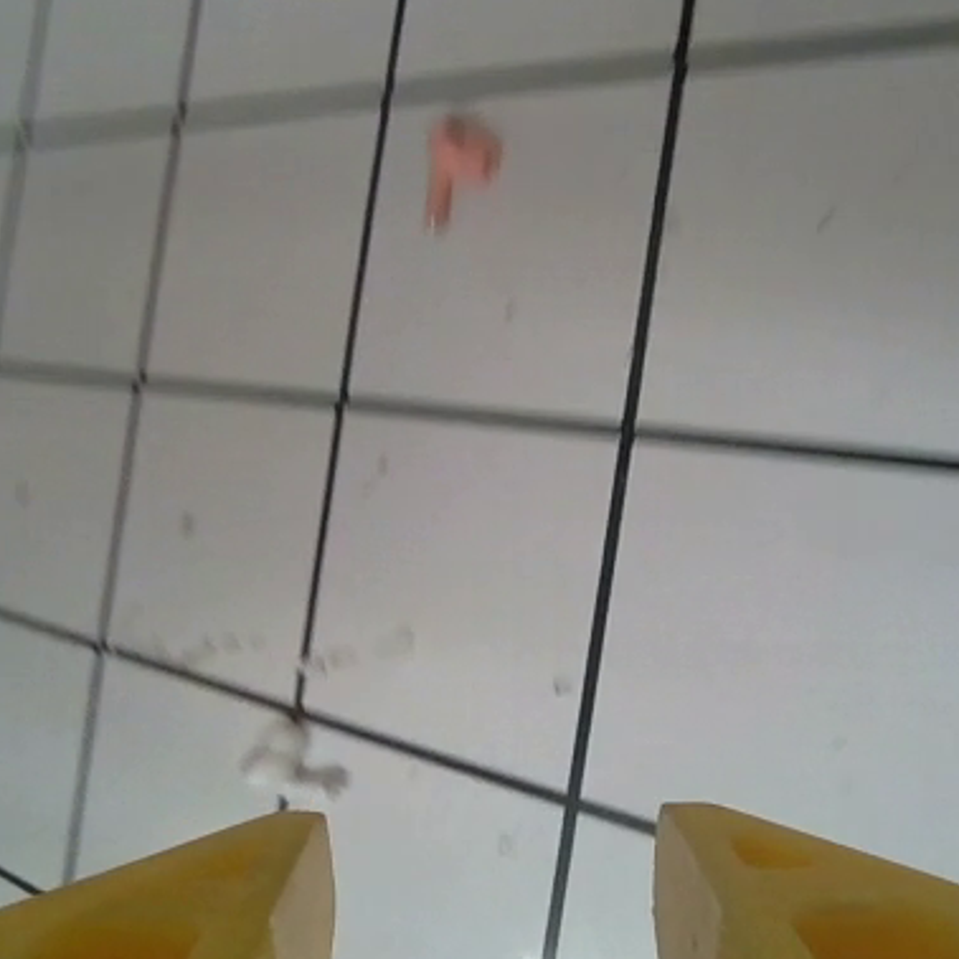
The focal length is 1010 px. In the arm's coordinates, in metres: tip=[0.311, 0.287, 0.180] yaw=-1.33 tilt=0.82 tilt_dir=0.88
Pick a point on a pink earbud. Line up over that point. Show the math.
Pink earbud: at (465, 156)
Where the gripper would land: (879, 731)
Gap right in the image ~ -0.100 m
Gap up in the image ~ 0.166 m
Image right, in the arm's axes = (cos(yaw), sin(yaw)) = (cos(-1.33), sin(-1.33)) = (0.238, -0.971)
Image up, in the arm's axes = (-sin(yaw), cos(yaw)) = (0.971, 0.238)
Move = gap right * image right + gap up * image up = -0.100 * (0.238, -0.971) + 0.166 * (0.971, 0.238) = (0.137, 0.137) m
Target = tip + move = (0.311, 0.287) + (0.137, 0.137) = (0.448, 0.424) m
Distance to move = sqrt(0.137**2 + 0.137**2) = 0.194 m
Lined up before the move (within 0.02 m)? 0.194 >= 0.02, so no
